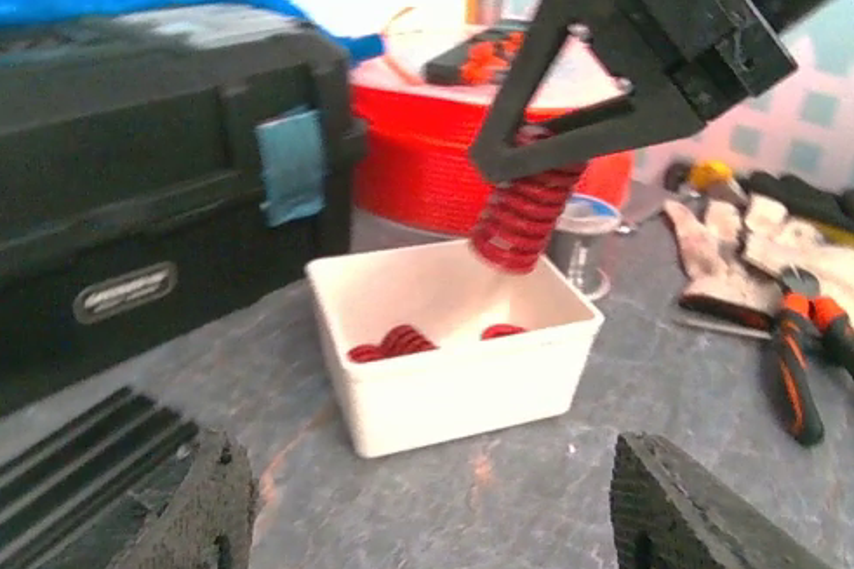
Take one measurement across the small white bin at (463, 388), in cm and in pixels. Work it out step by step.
Physical size ≈ 12.2 cm
Opposite edges: (444, 242), (483, 431)
Apparent size = sqrt((483 - 444)^2 + (431 - 242)^2) = 193 px
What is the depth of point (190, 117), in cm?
39.3
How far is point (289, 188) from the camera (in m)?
0.456
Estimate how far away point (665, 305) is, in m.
0.521
